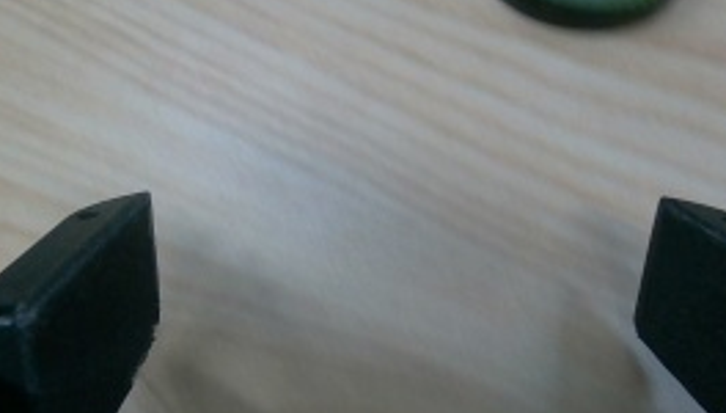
Question: How far away from the viewer does point <559, 400> sit? Answer in cm.
Answer: 10.5 centimeters

Question: What is the distance between point <144, 213> and point <468, 210>, measured point to point? Answer in cm.
Answer: 6.3 centimeters

Question: Assess if point <666, 397> is at a larger distance from the camera than point <34, 56>.
Answer: no

Question: What distance is there between point <375, 356> and point <666, 397>? Answer in cm.
Answer: 5.1 centimeters

Question: How far back from the lens is point <468, 210>? Answer in cm.
Answer: 12.0 centimeters

Question: From point <152, 243>, how far is point <559, 400>? Answer in cm.
Answer: 7.3 centimeters

Question: How far off is point <144, 213> from whoever took this picture? Answer in cm.
Answer: 8.8 centimeters

